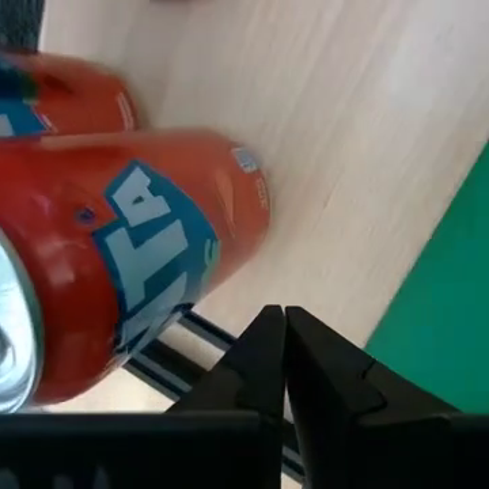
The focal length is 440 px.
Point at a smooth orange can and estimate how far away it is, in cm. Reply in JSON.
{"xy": [38, 249], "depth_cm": 8.5}
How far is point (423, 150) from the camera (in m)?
0.157
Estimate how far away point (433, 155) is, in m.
0.156
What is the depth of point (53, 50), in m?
0.204
